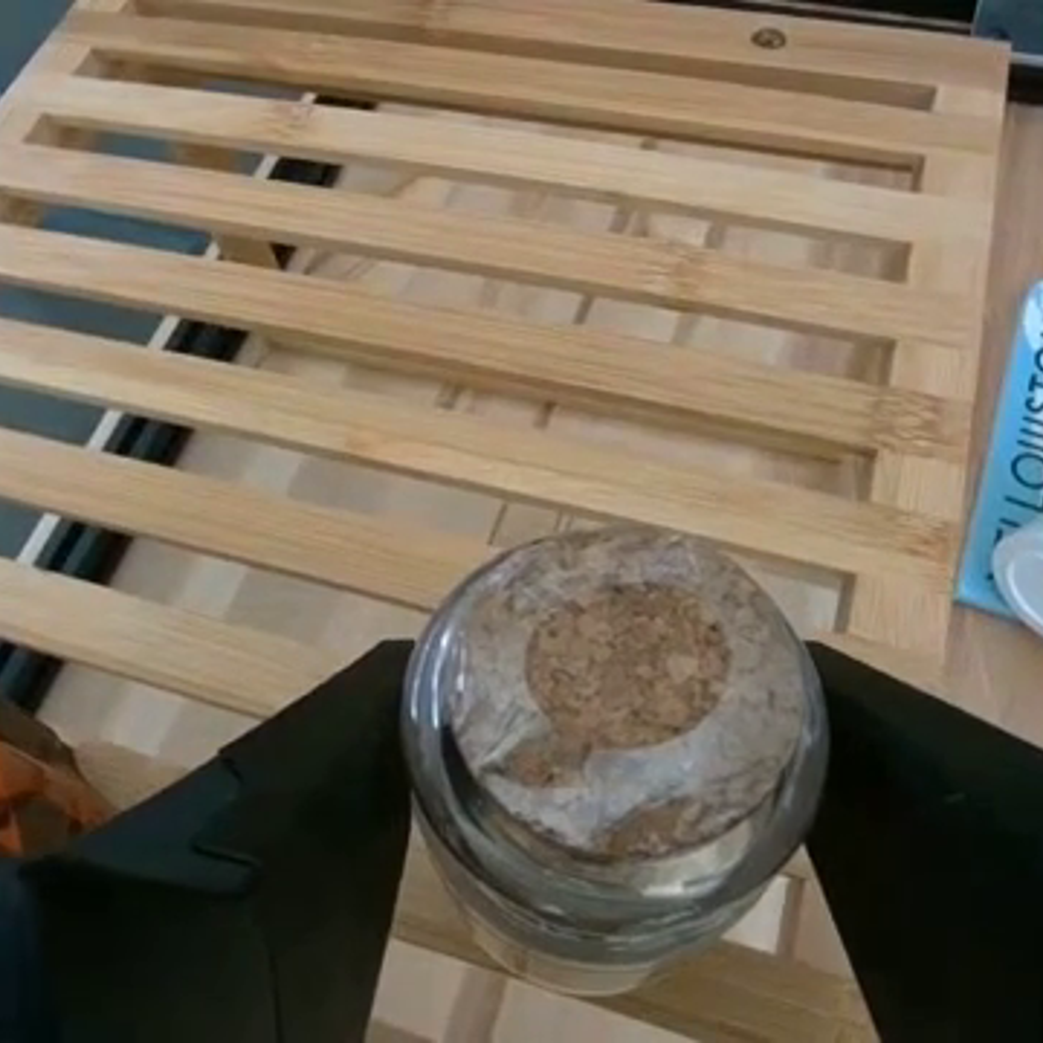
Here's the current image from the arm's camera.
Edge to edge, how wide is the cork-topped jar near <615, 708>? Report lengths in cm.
4.0 cm
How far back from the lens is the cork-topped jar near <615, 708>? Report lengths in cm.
8.4 cm
